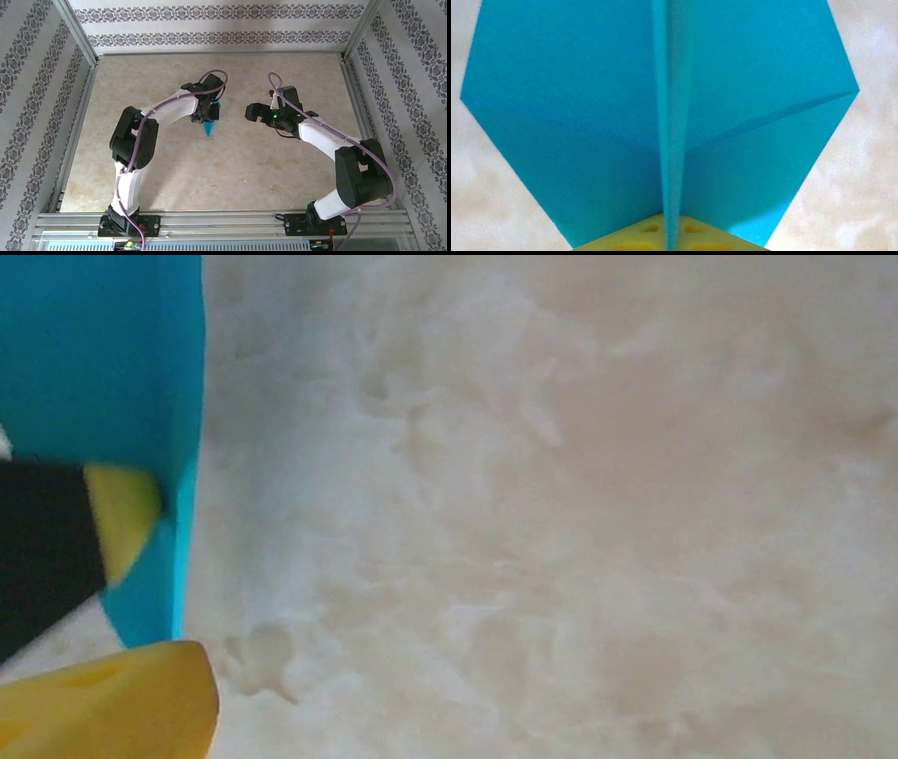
Right or left: which way to slide the gripper toward the plane near x=81, y=261? -> Left.
Camera-to-plane near x=81, y=261 range? -> ~0.213 m.
Estimate the vertical offset, in the gripper's frame, from the end-effector axis to the plane near x=81, y=261. -> Up 0.021 m.
